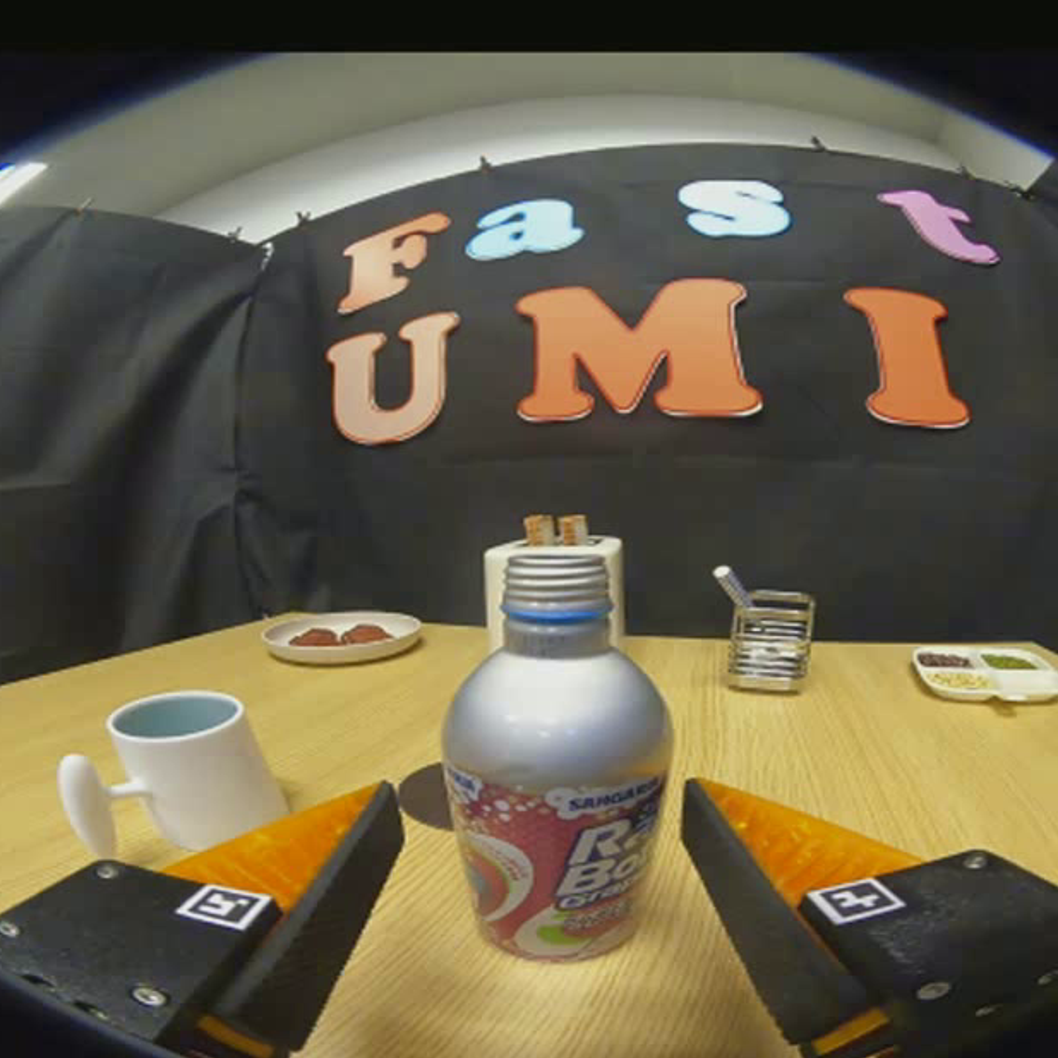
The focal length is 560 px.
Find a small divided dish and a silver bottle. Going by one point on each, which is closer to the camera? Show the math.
Small divided dish: pixel (990, 673), depth ≈ 43.9 cm
Silver bottle: pixel (558, 769), depth ≈ 13.9 cm
Compare the depths: 13.9 < 43.9
Answer: silver bottle
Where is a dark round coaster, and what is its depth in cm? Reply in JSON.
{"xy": [426, 798], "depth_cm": 32.8}
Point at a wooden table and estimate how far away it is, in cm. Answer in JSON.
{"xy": [955, 782], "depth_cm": 27.7}
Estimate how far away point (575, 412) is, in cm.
80.0
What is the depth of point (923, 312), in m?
0.57
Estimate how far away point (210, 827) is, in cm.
22.1
